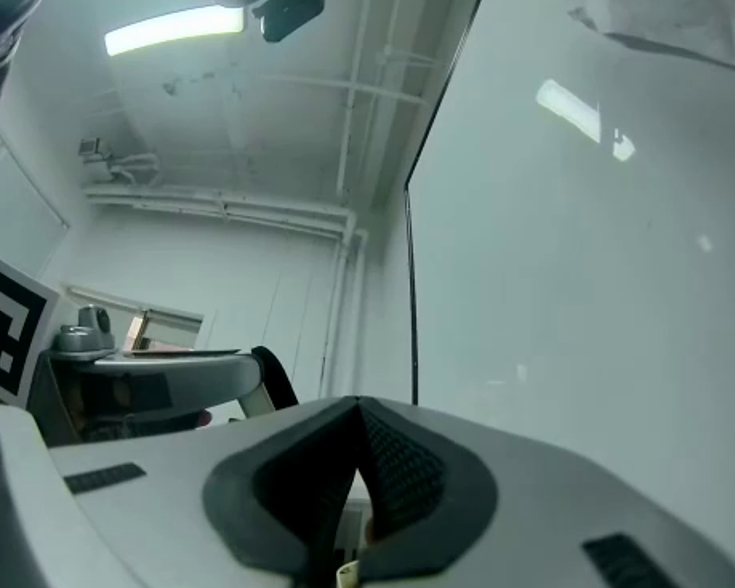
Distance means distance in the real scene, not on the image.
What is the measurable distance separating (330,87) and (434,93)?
930 millimetres

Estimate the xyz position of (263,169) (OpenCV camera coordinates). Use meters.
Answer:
(-1.122, -1.348, 2.291)

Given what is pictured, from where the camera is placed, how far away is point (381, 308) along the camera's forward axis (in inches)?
83.69

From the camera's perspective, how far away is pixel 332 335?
1.929 metres

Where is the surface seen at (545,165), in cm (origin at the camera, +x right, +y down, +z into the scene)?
(14.8, -10.3, 16.0)

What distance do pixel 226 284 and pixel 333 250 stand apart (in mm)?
1057

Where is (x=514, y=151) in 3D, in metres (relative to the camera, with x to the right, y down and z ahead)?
(0.147, -0.138, 0.196)

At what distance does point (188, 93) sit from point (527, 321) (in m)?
2.877

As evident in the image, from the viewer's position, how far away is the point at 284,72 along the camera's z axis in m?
1.468

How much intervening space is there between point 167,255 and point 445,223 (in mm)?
2730

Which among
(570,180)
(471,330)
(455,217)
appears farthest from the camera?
(455,217)

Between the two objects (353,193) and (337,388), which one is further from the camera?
(353,193)

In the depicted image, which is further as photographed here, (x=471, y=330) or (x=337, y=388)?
(x=337, y=388)

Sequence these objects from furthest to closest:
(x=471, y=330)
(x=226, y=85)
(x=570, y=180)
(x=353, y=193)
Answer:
(x=353, y=193)
(x=226, y=85)
(x=471, y=330)
(x=570, y=180)

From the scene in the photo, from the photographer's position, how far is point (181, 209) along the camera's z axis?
6.464 ft

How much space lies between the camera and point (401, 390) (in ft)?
4.693

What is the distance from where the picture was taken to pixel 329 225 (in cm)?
213.2

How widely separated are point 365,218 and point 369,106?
1135mm

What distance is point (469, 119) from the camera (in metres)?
0.277

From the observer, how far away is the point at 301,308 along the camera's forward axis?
202.0 cm

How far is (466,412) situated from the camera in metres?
0.232

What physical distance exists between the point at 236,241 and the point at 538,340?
2546 mm

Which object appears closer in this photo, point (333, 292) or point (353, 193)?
point (333, 292)
